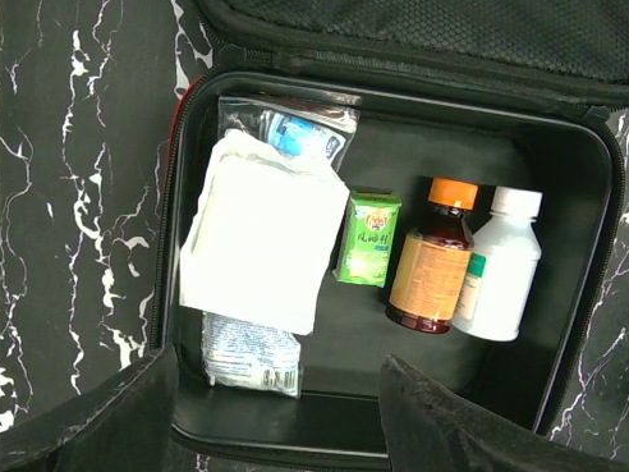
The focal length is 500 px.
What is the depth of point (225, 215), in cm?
30.1
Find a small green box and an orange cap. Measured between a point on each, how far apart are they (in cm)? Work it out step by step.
Small green box: at (367, 237), depth ≈ 33.1 cm
Orange cap: at (454, 193), depth ≈ 31.6 cm
Gap across the image ≈ 5.9 cm
Depth gap = 33.1 - 31.6 = 1.5 cm
Total distance = sqrt(gap across the image^2 + depth gap^2) = sqrt(5.9^2 + 1.5^2) = 6.1 cm
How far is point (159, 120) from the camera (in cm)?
33.2
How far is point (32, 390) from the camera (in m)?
0.38
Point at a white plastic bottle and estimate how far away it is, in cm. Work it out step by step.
Position in the image: (501, 269)
Opposite edges: (483, 338), (521, 191)
Size in the image = sqrt((521 - 483)^2 + (338 - 191)^2) = 152 px
True size ≈ 9.8 cm
Depth = focal length * true size / size in the image = 500 * 9.8 / 152 = 32.2 cm
